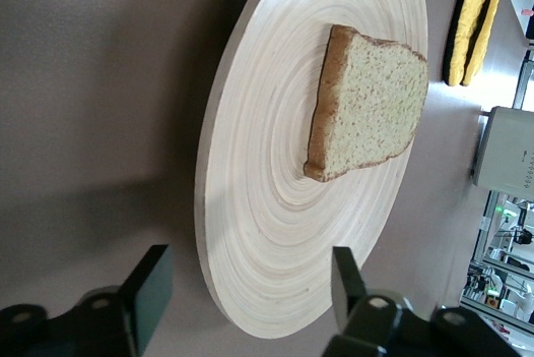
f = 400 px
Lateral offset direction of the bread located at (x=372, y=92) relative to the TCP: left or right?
That's right.
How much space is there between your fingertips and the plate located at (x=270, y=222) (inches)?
roughly 4.4 inches
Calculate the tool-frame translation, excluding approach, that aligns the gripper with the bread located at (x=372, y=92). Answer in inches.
Go 3.5 inches right and 3.1 inches up.
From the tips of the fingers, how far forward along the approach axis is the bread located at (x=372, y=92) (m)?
0.163 metres or so.
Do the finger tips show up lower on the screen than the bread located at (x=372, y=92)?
Yes.
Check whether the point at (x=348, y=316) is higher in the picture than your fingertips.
No.
